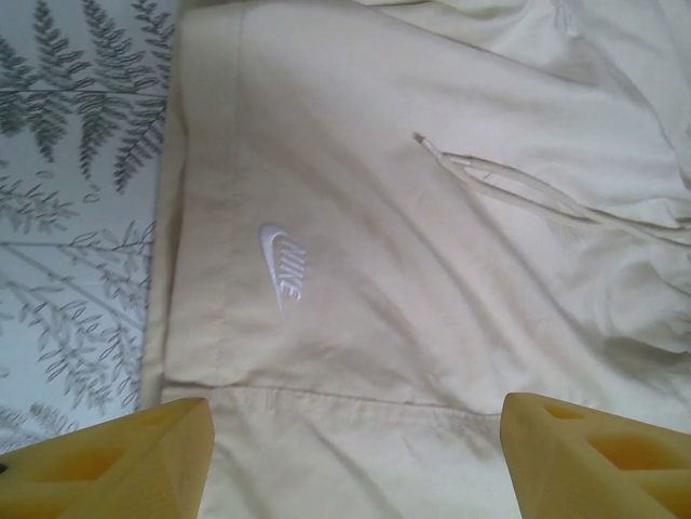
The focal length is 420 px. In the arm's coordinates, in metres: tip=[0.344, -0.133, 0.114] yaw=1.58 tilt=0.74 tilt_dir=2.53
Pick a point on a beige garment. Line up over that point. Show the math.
Beige garment: pixel (363, 305)
Spot straight below the gripper: (247, 367)
Gap right in the image ≈ 0.057 m
Gap up in the image ≈ 0.026 m
Image right, in the arm's axes = (cos(yaw), sin(yaw)) = (cos(1.58), sin(1.58)) = (-0.009, 1.000)
Image up, in the arm's axes = (-sin(yaw), cos(yaw)) = (-1.000, -0.009)
Move = gap right × image right + gap up × image up = 0.057 × (-0.009, 1.000) + 0.026 × (-1.000, -0.009) = (-0.027, 0.057) m
Goal = tip + move = (0.344, -0.133) + (-0.027, 0.057) = (0.317, -0.076) m
Length of the move = √((-0.027)² + 0.057²) = 0.063 m
Lined up to begin with (within 0.02 m)? 0.063 ≥ 0.02, so no
